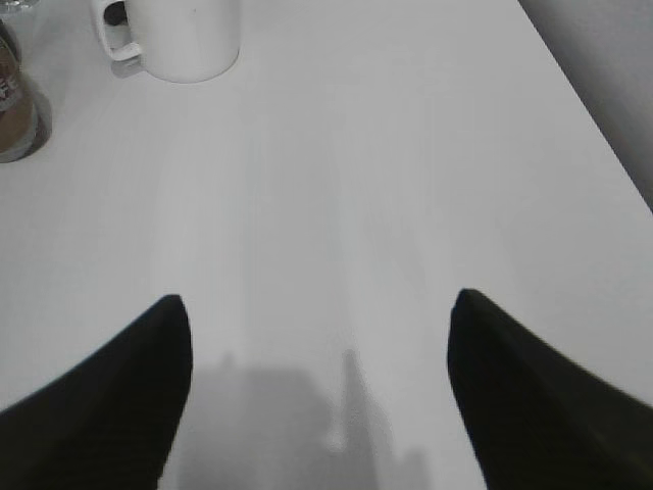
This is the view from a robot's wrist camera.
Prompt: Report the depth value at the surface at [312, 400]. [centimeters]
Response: 26.4 cm

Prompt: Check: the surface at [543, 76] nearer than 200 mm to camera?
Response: no

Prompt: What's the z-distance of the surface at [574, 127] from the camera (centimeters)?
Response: 39.4 cm

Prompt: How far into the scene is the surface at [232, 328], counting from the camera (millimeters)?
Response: 286 mm

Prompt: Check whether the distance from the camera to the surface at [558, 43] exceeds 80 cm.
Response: no

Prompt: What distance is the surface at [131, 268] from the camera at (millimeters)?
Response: 306 mm

